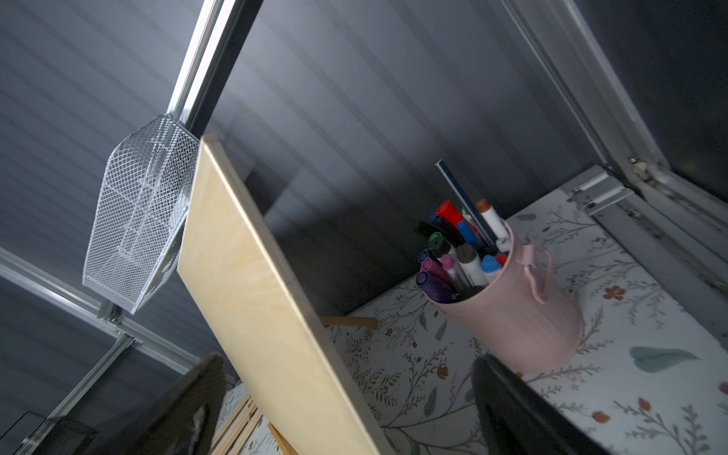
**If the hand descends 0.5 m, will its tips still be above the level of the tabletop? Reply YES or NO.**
NO

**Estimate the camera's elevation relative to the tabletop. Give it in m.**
The camera is at 0.267 m.

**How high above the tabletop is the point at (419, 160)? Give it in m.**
Its height is 0.140 m.

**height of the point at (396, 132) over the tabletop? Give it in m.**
It's 0.191 m up.

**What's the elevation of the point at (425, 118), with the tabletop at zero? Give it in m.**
It's 0.177 m up.

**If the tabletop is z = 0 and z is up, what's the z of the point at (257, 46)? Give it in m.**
It's 0.390 m up.

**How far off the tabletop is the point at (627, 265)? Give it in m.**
It's 0.000 m up.

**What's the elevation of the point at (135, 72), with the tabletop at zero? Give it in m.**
Its height is 0.518 m.

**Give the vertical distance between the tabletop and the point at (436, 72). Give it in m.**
Its height is 0.206 m.

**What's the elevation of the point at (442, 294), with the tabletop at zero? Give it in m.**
It's 0.114 m up.

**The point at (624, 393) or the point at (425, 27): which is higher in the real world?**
It's the point at (425, 27).

